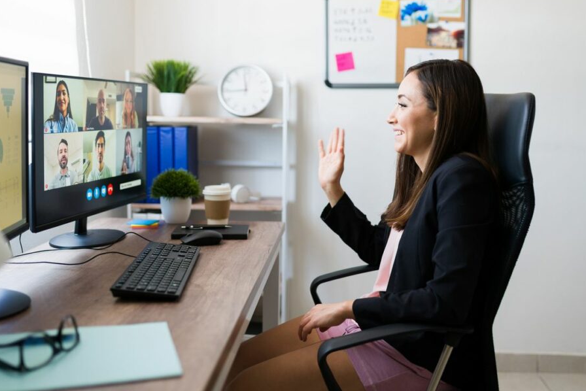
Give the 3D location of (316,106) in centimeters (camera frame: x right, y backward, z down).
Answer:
(11, -298, -42)

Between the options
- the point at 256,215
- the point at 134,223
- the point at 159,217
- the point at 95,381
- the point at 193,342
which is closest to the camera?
the point at 95,381

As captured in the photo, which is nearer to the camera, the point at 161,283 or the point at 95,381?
the point at 95,381

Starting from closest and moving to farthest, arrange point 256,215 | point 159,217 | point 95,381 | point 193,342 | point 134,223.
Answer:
point 95,381 < point 193,342 < point 134,223 < point 159,217 < point 256,215

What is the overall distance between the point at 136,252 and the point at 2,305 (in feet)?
1.76

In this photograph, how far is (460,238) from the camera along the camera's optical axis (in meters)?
1.31

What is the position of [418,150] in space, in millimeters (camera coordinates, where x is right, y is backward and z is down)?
(320, -1623, -114)

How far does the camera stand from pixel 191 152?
2828 mm

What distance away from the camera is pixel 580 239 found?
2944mm

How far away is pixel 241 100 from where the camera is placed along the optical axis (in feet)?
9.46

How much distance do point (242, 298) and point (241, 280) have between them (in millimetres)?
145

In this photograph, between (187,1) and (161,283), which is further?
(187,1)

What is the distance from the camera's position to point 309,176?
3033 millimetres

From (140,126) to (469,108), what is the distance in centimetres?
115

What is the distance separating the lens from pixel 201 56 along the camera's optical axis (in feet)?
9.84

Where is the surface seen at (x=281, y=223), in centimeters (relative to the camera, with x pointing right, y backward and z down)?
(-4, -223, 10)

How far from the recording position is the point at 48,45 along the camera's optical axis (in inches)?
90.2

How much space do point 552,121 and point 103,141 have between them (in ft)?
6.60

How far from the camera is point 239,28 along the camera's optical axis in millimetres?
2978

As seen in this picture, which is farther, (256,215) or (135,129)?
(256,215)

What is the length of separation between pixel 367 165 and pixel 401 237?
151 cm

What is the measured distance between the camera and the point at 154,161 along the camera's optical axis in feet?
8.92

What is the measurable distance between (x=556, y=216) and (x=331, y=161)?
5.10 feet
